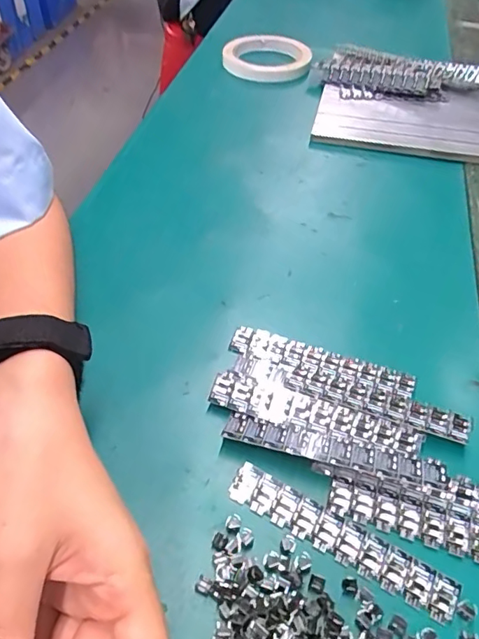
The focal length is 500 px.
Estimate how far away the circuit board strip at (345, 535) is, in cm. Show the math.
Opposite edges: (234, 476), (456, 608)
Physical span: about 12.0 cm
Span in pixels = sqrt((456 - 234)^2 + (608 - 476)^2) = 258 px
Distance = focal length * physical span / span in pixels = 500 * 12.0 / 258 = 23.3 cm
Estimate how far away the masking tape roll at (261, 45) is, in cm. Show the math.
Opposite edges: (221, 58), (312, 58)
Physical span: about 10.5 cm
Span in pixels = 312 - 221 = 91 px
Distance = focal length * physical span / span in pixels = 500 * 10.5 / 91 = 57.7 cm
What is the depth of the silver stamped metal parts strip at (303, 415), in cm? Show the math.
Opposite edges: (213, 384), (420, 449)
Physical span: about 11.7 cm
Span in pixels = sqrt((420 - 213)^2 + (449 - 384)^2) = 217 px
Distance = focal length * physical span / span in pixels = 500 * 11.7 / 217 = 27.0 cm
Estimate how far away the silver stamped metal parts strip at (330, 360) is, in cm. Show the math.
Opposite edges: (232, 336), (414, 391)
Physical span: about 11.3 cm
Span in pixels = sqrt((414 - 232)^2 + (391 - 336)^2) = 190 px
Distance = focal length * physical span / span in pixels = 500 * 11.3 / 190 = 29.7 cm
